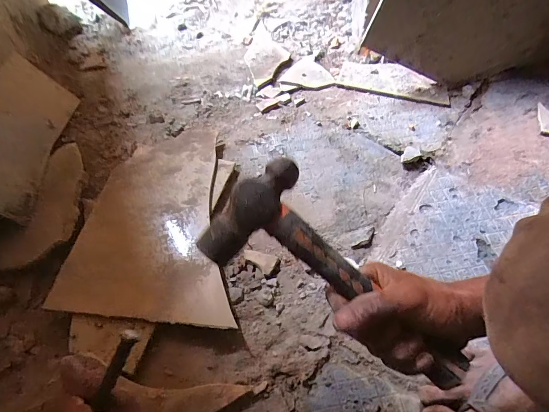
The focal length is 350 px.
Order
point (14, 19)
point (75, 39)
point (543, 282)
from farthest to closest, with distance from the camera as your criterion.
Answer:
point (75, 39) > point (14, 19) > point (543, 282)

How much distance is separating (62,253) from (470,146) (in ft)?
2.583

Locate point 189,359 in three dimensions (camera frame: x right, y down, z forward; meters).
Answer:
(-0.120, 0.215, 0.487)

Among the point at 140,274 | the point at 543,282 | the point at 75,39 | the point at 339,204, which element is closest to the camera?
the point at 543,282

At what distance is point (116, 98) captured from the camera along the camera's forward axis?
2.695 feet

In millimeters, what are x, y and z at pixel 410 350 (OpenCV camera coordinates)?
(115, 122, 293)

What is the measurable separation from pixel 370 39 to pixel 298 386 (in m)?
0.646

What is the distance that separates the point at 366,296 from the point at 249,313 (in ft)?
0.889

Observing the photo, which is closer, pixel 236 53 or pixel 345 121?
pixel 345 121

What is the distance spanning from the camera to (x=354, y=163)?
68.6cm

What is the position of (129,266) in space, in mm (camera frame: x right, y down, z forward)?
(-227, 94, 542)

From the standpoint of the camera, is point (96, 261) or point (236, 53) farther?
point (236, 53)

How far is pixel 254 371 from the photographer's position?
477mm

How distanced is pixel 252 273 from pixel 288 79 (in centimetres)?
50.0

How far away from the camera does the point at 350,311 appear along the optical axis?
0.953 ft

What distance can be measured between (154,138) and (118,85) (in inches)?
8.27

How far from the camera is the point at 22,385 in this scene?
1.534 ft

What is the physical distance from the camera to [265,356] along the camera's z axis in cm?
48.8

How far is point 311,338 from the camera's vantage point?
0.495 m

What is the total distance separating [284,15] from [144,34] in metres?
0.409

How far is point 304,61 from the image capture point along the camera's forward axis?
87.5cm

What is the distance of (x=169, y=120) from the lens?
2.546ft

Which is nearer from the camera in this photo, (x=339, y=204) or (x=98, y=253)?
(x=98, y=253)
